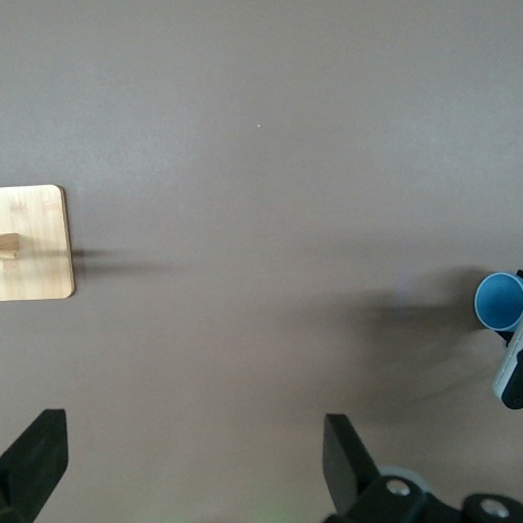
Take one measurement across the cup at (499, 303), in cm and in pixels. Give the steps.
Physical size ≈ 7.3 cm
Endpoints: (486, 326), (516, 275)
Size in the image = √((516 - 486)² + (326 - 275)²) = 59 px
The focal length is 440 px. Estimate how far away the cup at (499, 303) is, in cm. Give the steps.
Depth = focal length · physical size / size in the image = 440 · 7.3 / 59 = 54.4 cm
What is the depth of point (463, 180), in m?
0.59
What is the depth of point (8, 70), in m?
0.58
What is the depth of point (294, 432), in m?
0.66
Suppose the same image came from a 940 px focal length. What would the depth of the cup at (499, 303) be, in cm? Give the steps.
Depth = focal length · physical size / size in the image = 940 · 7.3 / 59 = 116.3 cm
